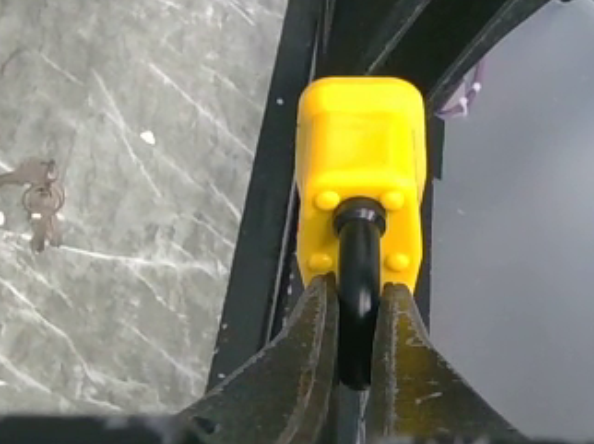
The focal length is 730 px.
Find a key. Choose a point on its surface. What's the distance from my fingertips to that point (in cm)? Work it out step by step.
Where the fingertips would meet: pixel (369, 298), depth ≈ 14.9 cm
Key: pixel (41, 198), depth ≈ 40.4 cm
Forward = object depth - fingertip depth = 40.4 - 14.9 = 25.5 cm
Right of the fingertips ≈ -19.4 cm
Down from the fingertips ≈ -2.6 cm
Distance = sqrt(forward^2 + right^2 + down^2) = sqrt(25.5^2 + (-19.4)^2 + (-2.6)^2) = 32.1 cm
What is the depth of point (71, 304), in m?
0.39
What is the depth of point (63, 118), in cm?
43.4
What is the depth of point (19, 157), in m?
0.41
